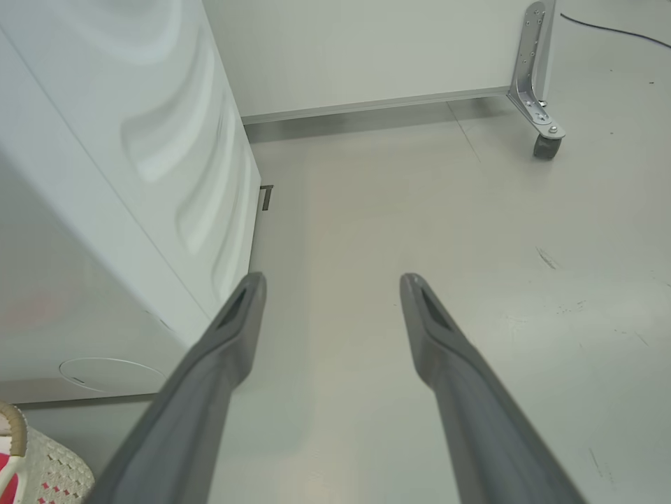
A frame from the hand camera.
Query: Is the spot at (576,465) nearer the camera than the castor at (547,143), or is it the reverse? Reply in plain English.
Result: I'd say the spot at (576,465).
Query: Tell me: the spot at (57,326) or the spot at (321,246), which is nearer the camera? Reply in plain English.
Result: I'd say the spot at (57,326).
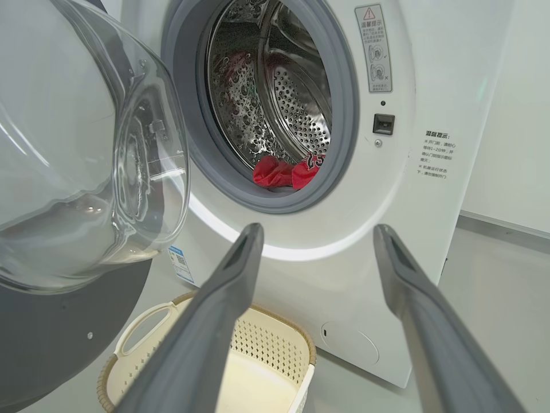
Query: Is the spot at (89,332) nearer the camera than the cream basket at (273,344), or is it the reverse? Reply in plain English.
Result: I'd say the spot at (89,332).
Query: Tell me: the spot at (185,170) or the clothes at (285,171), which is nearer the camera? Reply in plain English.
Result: I'd say the spot at (185,170).
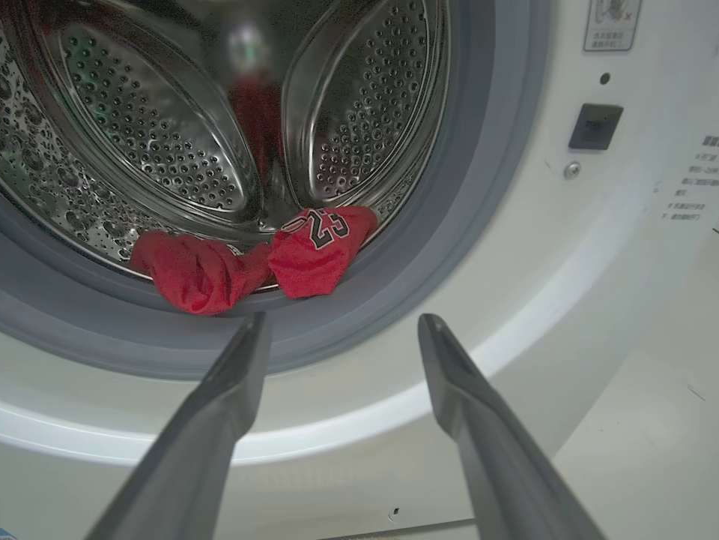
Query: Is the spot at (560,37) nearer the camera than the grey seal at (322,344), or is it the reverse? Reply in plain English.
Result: I'd say the spot at (560,37).
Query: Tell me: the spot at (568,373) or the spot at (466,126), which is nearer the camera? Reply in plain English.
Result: I'd say the spot at (466,126).
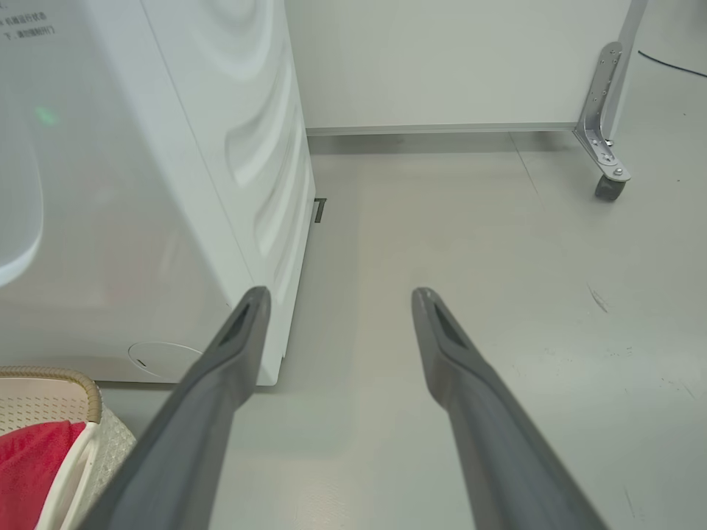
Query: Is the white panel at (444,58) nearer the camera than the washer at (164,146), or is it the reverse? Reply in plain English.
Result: I'd say the washer.
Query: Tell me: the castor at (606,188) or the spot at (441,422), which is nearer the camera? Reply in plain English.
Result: I'd say the spot at (441,422).
